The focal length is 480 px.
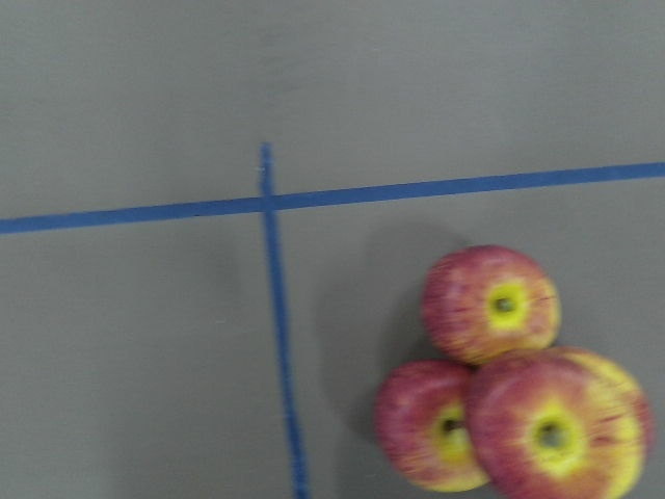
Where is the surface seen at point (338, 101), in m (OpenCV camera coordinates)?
(0.004, -0.101, 0.324)

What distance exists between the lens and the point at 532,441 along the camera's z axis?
0.737 feet

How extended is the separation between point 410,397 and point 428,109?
0.614 ft

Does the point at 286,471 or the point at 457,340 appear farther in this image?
the point at 286,471

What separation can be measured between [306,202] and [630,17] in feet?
0.855

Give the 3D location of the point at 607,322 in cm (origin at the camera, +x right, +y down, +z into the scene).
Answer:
(18.0, 4.7, 31.6)

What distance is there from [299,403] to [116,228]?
166 mm

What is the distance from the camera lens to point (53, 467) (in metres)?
0.308

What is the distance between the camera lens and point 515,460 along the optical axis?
223 mm

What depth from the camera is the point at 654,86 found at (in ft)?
1.080

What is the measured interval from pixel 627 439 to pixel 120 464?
0.289 m

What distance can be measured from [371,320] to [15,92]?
0.284 metres

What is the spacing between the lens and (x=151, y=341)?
0.314 metres

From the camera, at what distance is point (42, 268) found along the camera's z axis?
0.317 metres

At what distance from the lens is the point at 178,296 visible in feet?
1.036

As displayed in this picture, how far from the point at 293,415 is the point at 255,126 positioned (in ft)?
0.626

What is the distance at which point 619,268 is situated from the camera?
0.319 m

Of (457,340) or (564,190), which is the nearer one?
(457,340)

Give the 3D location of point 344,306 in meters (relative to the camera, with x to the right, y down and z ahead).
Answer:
(0.008, 0.036, 0.314)

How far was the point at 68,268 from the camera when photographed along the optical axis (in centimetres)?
31.7

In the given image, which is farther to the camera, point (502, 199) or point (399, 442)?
point (502, 199)
